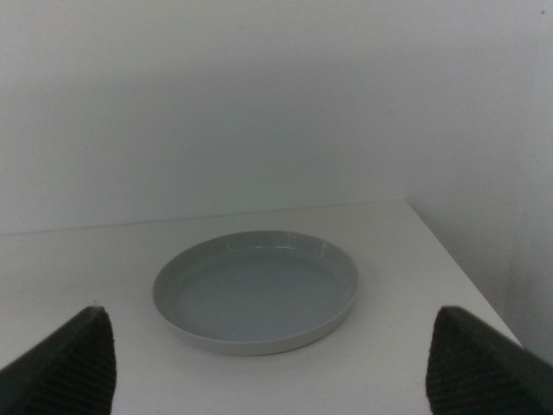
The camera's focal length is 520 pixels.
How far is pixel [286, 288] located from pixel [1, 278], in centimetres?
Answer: Estimated: 29.6 cm.
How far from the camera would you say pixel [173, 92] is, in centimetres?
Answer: 59.3 cm or so.
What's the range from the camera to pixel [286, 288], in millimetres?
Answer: 490 mm.
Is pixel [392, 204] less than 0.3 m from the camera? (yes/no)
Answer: No
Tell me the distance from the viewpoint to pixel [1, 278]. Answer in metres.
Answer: It's 0.527 m away.
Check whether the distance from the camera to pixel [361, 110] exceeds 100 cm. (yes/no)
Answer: No
